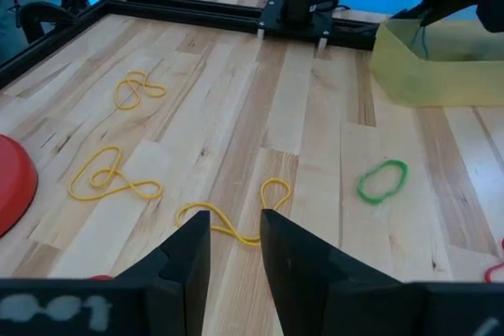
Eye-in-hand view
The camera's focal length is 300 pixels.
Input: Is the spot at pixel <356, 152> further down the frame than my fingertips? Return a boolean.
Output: false
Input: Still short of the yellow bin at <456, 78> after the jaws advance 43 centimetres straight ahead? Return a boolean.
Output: false
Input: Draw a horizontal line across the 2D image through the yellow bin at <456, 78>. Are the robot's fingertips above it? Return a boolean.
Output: false
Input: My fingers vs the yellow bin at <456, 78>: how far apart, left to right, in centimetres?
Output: right: 29.9 centimetres
